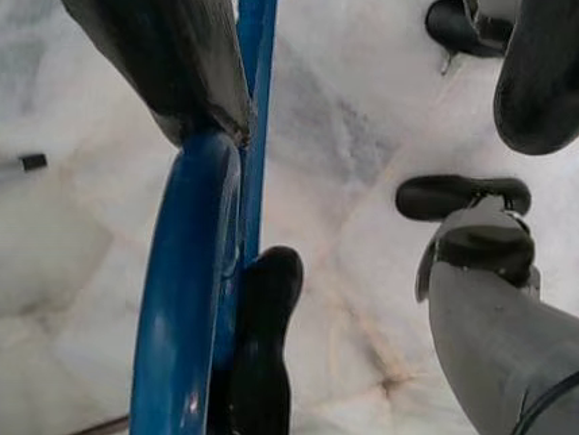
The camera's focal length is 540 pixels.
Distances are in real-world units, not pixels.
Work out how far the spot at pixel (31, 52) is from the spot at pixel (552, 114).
Approx. 879 millimeters.
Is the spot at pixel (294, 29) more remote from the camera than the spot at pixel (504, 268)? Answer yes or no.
Yes.
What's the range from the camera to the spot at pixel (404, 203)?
Approx. 778 millimeters.
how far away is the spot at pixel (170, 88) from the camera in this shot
Approx. 74 millimeters.
